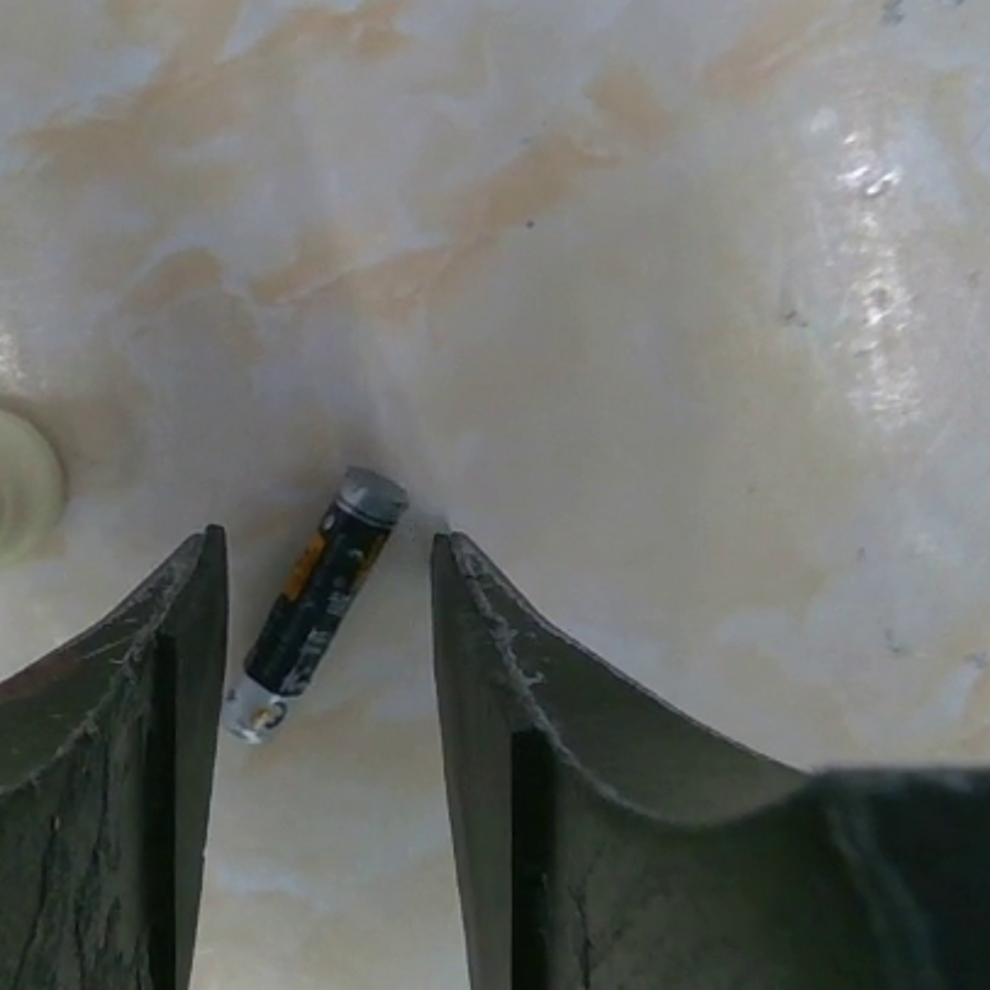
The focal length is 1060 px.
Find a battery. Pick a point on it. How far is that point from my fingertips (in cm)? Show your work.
Where the fingertips would meet: pixel (328, 557), depth ≈ 14.9 cm
Battery: pixel (320, 598), depth ≈ 14.7 cm
Ahead = object depth - fingertip depth = 14.7 - 14.9 = -0.2 cm
Right of the fingertips ≈ -0.1 cm
Down from the fingertips ≈ 0.6 cm
Total distance = √(ahead² + right² + down²) = √((-0.2)² + (-0.1)² + 0.6²) = 0.6 cm
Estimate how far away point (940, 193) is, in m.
0.137
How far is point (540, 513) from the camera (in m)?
0.149
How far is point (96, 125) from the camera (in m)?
0.143
